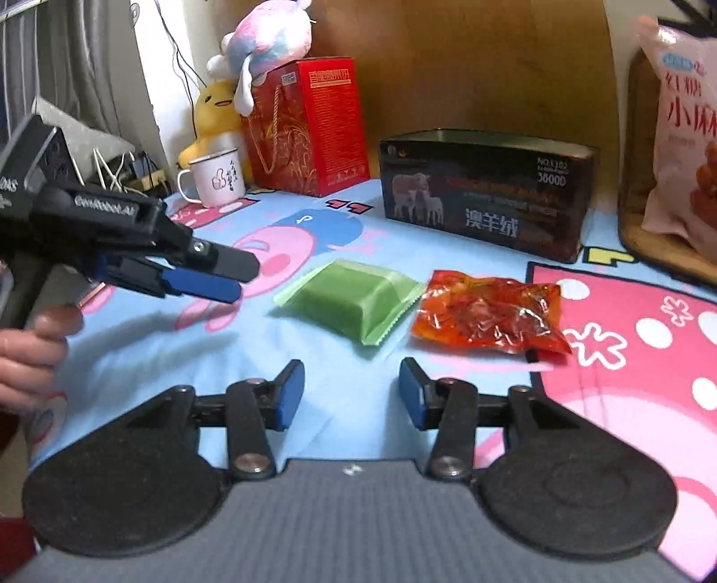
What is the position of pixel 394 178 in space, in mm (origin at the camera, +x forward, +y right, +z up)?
(319, 43, 108)

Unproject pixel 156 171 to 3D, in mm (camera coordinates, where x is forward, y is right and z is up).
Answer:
(773, -537, 320)

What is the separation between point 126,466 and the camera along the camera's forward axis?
0.046 m

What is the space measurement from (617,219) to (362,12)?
452 mm

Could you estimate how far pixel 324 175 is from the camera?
0.450 meters

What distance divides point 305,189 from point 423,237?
24.6 centimetres

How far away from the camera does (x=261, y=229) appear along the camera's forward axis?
0.382 m

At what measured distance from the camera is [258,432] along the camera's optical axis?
69 mm

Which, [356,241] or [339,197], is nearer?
[356,241]

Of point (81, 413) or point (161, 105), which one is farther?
point (161, 105)

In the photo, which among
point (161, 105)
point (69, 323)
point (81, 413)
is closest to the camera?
point (69, 323)

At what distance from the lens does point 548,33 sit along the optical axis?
24.4 centimetres

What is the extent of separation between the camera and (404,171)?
305mm

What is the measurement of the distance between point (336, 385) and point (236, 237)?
267 millimetres

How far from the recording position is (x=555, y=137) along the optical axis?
1.072ft

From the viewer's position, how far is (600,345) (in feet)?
0.489

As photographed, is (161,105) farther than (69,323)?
Yes

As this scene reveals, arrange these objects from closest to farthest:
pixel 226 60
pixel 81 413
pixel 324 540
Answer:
pixel 324 540, pixel 81 413, pixel 226 60

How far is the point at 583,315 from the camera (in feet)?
0.567

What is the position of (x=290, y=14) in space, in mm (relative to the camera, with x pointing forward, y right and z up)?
(382, -93, 421)

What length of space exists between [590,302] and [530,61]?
299 millimetres

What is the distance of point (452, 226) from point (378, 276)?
0.128m

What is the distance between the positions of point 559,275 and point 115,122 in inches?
51.57
